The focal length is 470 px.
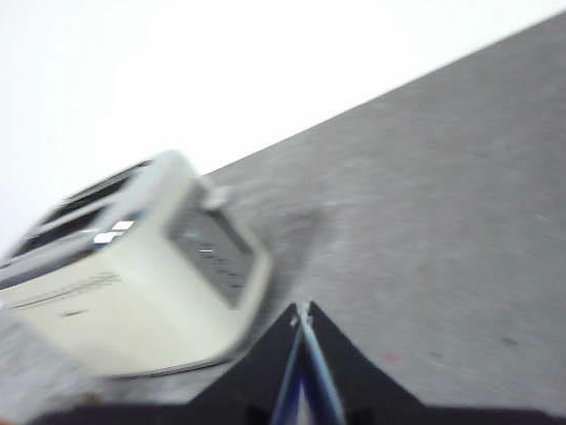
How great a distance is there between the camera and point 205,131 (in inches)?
35.00

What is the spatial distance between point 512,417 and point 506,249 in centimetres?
35.6

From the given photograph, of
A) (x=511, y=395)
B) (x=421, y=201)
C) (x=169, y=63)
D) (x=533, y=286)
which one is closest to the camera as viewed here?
(x=511, y=395)

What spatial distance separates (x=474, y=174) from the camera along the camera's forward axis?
47.3cm

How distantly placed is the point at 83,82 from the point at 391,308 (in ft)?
2.439

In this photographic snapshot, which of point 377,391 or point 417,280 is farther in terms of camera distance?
point 417,280

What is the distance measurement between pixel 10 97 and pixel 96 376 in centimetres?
63.4

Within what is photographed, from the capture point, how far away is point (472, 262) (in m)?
0.386

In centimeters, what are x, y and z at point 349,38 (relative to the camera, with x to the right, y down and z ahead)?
(10.3, -26.7, 72.4)

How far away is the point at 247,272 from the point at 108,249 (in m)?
0.142

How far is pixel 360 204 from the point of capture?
0.551 metres

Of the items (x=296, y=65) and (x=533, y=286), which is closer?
(x=533, y=286)

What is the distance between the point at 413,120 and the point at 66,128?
2.259 ft

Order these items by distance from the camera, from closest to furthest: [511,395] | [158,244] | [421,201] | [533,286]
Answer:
1. [511,395]
2. [533,286]
3. [158,244]
4. [421,201]

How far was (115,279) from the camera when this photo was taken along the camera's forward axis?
1.306 ft

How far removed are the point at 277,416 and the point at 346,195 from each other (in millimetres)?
511

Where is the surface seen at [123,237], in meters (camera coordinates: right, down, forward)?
(-0.127, 0.021, 0.381)

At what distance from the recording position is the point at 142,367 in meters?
0.487

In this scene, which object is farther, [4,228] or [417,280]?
[4,228]

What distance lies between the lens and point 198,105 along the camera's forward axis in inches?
33.80

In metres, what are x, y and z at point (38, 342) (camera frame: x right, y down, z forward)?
(-0.386, 0.207, 0.756)

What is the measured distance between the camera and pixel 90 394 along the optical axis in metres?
0.552

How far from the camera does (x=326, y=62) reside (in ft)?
2.479
